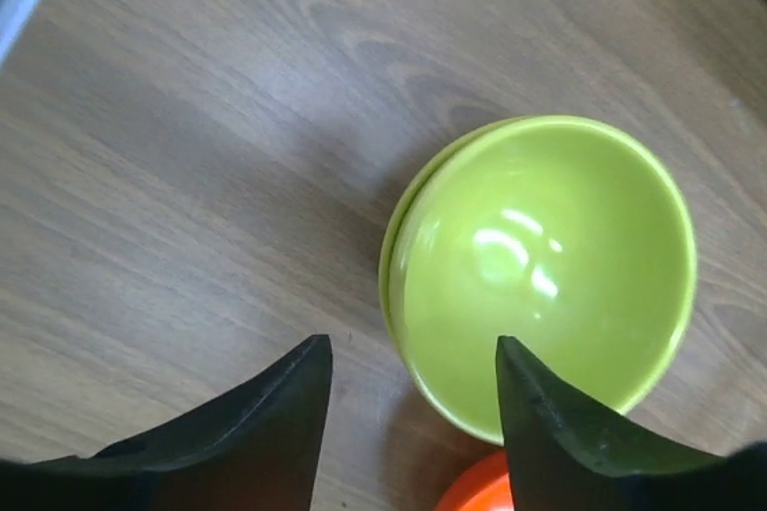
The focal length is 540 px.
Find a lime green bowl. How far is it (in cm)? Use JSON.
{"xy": [547, 236], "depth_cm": 22.5}
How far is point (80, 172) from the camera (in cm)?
20.2
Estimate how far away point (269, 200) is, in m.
0.219
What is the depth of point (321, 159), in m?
0.219
